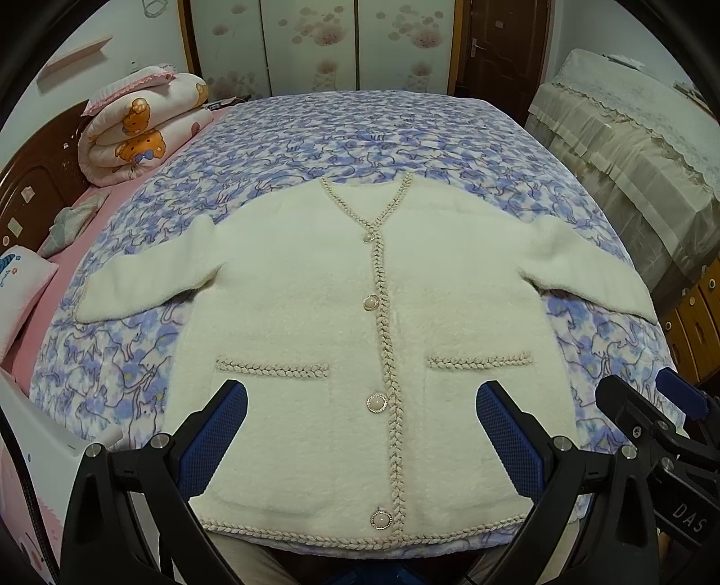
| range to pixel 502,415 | 87 mm |
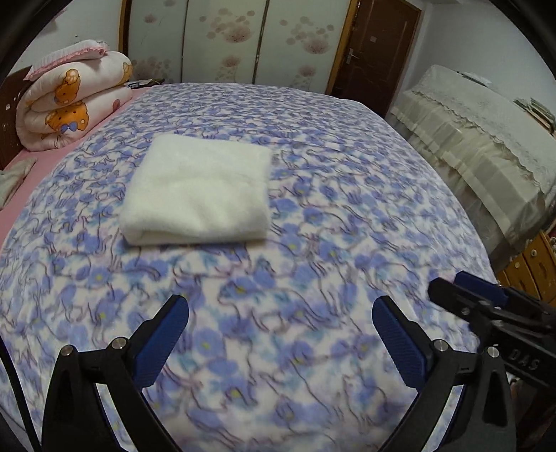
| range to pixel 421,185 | 636 mm |
